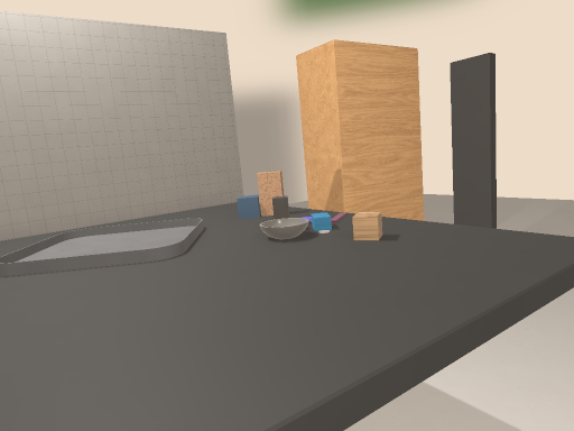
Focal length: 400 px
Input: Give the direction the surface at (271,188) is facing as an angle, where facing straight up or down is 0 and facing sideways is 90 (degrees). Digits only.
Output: 90
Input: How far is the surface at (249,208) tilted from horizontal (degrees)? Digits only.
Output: 90
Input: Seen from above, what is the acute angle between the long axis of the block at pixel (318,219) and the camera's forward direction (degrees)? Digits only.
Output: 1
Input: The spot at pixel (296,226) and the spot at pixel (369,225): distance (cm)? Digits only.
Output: 12.7
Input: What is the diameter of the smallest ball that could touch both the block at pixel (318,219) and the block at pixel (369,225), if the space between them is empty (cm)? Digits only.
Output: 7.9
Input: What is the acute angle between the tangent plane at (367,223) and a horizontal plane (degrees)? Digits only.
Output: 90
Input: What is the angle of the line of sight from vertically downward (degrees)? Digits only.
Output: 81
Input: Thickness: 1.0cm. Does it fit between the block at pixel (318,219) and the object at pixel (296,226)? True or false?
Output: True
